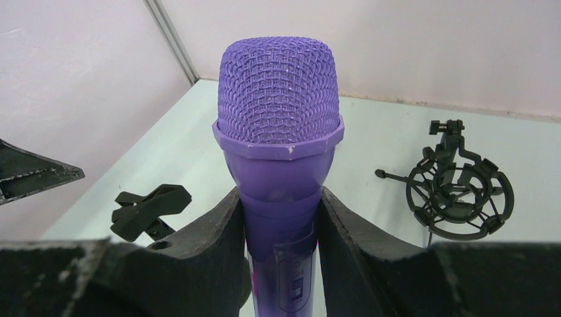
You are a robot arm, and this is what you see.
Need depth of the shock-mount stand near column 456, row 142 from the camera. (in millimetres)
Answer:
322 millimeters.
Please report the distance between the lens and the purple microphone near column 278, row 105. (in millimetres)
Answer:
89 millimeters.
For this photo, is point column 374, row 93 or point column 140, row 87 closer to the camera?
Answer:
Point column 374, row 93.
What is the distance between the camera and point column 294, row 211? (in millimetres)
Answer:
109 millimeters.
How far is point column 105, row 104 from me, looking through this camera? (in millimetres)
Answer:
751 millimeters.
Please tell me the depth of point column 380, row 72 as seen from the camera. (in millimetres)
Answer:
643 millimeters.
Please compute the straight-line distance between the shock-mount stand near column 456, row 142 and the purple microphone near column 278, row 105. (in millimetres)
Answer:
306 millimeters.
